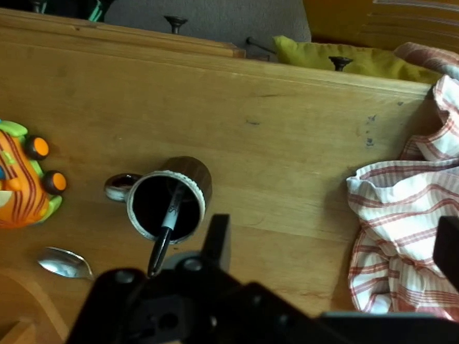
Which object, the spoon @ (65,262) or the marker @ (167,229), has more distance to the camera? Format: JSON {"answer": "spoon"}
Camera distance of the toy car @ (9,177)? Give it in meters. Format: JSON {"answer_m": 0.402}
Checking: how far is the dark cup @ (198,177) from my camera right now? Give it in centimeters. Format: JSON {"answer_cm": 38.2}
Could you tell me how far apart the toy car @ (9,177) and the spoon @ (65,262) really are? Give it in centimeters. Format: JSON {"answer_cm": 13.1}
